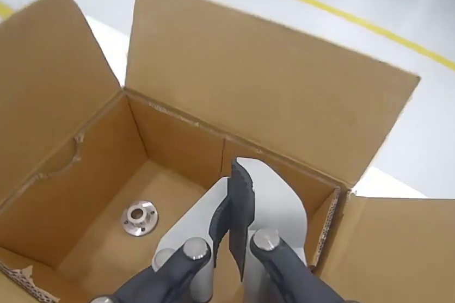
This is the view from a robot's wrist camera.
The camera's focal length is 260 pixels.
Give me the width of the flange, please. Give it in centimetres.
5.6 cm

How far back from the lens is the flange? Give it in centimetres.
39.0 cm

